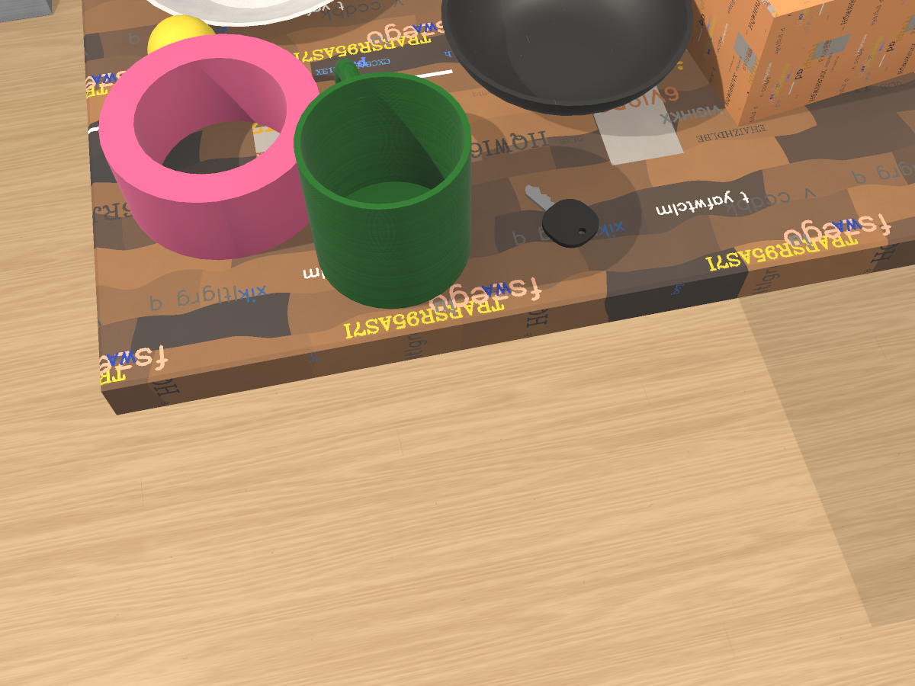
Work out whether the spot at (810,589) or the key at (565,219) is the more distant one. spot at (810,589)
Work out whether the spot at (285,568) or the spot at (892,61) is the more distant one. spot at (285,568)
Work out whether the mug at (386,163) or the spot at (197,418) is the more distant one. spot at (197,418)
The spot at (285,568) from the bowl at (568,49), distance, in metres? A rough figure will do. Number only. 0.96
